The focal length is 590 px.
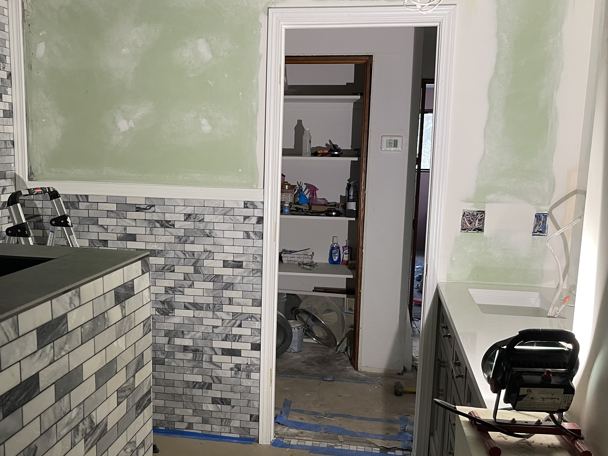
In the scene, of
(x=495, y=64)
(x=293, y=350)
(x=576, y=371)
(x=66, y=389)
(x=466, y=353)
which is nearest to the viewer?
(x=66, y=389)

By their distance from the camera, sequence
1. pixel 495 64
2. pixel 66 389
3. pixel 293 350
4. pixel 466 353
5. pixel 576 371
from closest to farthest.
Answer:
pixel 66 389, pixel 576 371, pixel 466 353, pixel 495 64, pixel 293 350

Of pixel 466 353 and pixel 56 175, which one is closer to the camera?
pixel 466 353

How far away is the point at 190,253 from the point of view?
9.85ft

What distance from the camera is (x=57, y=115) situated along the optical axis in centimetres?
298

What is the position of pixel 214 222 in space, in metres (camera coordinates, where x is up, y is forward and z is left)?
(0.03, 2.96, 0.46)

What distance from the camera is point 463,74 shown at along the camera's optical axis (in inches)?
108

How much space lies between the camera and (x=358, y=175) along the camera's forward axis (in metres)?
4.72

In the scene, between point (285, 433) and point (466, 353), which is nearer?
point (466, 353)

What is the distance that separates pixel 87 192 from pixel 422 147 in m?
3.09

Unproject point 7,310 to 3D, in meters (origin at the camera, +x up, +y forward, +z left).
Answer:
(-0.12, 0.84, 0.43)

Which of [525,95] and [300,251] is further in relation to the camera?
[300,251]

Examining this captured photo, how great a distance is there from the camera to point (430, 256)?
2.87m

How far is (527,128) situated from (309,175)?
2282mm

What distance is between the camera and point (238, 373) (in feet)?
10.1

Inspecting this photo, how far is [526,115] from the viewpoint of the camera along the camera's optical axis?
2748 mm

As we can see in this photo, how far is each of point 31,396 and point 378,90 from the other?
340 cm

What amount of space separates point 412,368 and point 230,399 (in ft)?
5.52

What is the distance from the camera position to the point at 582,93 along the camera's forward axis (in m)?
2.70

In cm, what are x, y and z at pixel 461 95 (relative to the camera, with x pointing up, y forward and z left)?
(61, 276, -72)

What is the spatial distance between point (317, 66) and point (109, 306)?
12.7 feet

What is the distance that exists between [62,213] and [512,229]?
2157 millimetres

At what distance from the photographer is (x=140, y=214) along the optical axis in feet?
9.85
